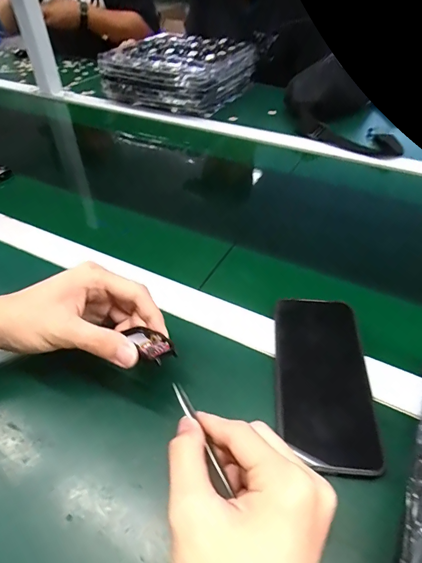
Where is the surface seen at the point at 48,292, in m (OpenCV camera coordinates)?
(-0.133, 0.009, 0.296)

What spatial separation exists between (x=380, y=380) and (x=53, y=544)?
27.5 cm

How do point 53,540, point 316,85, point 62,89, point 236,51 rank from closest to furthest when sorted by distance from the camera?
1. point 53,540
2. point 316,85
3. point 236,51
4. point 62,89

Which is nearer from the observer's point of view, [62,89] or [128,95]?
[128,95]

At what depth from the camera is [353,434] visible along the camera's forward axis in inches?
11.06

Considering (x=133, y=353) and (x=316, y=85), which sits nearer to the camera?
(x=133, y=353)

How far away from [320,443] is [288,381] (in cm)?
5.3

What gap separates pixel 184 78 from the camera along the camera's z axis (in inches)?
28.34

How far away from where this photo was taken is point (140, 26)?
44.64 inches

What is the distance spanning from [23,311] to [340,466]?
0.885 feet

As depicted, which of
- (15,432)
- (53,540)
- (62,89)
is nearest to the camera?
(53,540)

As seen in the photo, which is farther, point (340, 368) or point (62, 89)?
point (62, 89)

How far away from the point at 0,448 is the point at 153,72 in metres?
0.73

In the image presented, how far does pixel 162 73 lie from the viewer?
71.6 centimetres

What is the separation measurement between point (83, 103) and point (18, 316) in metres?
0.72

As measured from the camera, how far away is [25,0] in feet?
2.23

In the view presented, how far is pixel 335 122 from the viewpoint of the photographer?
0.69 metres

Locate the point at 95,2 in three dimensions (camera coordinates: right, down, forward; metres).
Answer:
(-0.331, -0.797, 1.031)

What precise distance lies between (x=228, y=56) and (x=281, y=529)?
2.734 ft

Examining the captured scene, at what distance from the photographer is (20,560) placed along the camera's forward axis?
0.767 feet

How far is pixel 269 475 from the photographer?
192 mm

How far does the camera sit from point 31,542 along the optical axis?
241 millimetres

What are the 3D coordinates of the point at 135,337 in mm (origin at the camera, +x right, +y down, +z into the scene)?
(-61, 45, 290)
